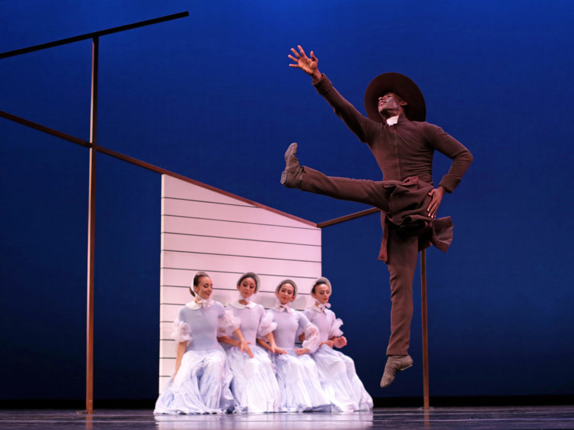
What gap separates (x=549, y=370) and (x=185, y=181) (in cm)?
435

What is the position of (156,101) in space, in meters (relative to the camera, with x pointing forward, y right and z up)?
(7.79, -1.46, 1.28)

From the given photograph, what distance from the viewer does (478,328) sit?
731cm

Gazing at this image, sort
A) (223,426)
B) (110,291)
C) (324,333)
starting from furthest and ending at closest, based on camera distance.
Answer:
(110,291), (324,333), (223,426)

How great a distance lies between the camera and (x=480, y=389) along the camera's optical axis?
724 centimetres

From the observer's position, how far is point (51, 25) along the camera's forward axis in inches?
304

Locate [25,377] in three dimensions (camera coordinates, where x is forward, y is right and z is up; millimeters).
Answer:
(6782, -2550, -1592)

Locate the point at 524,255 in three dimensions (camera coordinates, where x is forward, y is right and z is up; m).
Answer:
(7.24, 2.47, -0.42)

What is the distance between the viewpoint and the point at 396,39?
806cm

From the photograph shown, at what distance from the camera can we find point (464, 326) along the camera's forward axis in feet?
24.1

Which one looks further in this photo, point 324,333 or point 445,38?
point 445,38

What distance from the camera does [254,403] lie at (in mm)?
5172

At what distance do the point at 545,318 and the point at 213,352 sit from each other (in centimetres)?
376

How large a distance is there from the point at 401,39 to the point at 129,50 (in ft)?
10.2

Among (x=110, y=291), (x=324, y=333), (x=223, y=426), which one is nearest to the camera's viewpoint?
(x=223, y=426)

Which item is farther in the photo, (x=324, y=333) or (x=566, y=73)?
(x=566, y=73)

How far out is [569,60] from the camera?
766 cm

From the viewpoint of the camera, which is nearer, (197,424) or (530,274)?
(197,424)

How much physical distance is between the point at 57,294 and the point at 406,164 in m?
4.85

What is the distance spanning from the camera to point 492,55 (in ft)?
25.7

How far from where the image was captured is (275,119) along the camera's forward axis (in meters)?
8.03

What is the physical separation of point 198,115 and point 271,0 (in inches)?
66.1

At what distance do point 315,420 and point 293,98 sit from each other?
5.44 meters
